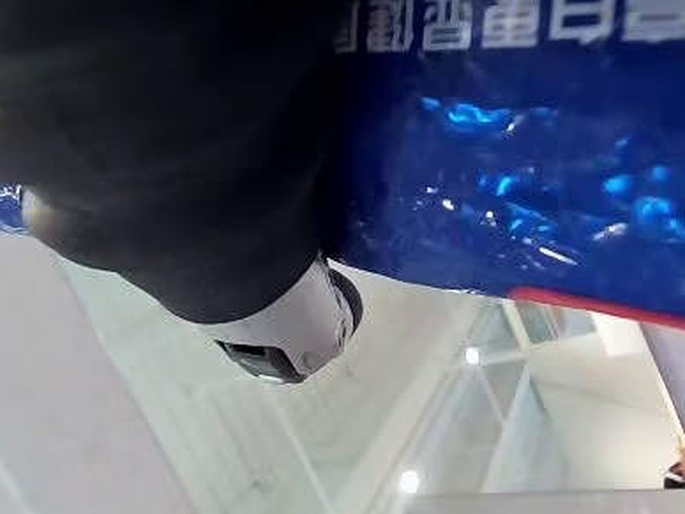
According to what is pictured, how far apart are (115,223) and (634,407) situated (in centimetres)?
42.3

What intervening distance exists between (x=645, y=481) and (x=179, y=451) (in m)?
0.535

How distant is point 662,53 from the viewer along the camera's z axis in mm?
54

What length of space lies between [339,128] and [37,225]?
0.042m

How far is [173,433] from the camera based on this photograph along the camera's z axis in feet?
2.270

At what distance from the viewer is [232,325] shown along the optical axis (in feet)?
0.282

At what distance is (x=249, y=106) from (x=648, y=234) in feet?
0.155

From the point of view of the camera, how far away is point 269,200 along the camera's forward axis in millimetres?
71

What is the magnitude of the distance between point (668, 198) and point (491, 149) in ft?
0.064

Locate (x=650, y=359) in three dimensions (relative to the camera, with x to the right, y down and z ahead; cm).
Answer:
(21.2, 7.1, 37.8)

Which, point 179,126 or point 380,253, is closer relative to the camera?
point 179,126

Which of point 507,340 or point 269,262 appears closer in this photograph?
point 269,262

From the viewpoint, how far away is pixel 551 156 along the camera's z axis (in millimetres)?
64

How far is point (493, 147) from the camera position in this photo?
0.066 m

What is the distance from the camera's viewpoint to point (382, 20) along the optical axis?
0.221ft

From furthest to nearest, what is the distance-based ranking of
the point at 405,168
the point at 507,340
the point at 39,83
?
the point at 507,340 > the point at 405,168 > the point at 39,83

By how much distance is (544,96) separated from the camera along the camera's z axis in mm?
61

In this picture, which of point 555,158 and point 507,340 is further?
point 507,340

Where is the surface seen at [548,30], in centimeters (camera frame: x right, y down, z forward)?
(2.2, -2.4, 5.8)

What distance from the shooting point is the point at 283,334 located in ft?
0.300

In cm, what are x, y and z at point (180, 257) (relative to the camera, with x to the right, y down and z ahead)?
(-2.1, 0.0, 7.0)

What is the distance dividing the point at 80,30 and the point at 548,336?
407 mm

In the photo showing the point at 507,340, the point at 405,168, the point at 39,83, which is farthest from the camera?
the point at 507,340
